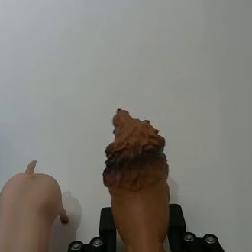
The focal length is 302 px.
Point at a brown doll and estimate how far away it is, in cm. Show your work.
Position in the image: (137, 178)
Endpoints: (109, 194), (168, 193)
Apparent size = √((168 - 109)² + (194 - 193)²) = 59 px
Physical size ≈ 2.9 cm
Distance from the camera = focal length × physical size / apparent size = 302 × 2.9 / 59 = 14.8 cm
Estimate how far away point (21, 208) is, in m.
0.143
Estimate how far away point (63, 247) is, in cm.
18.0
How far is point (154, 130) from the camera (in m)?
0.150
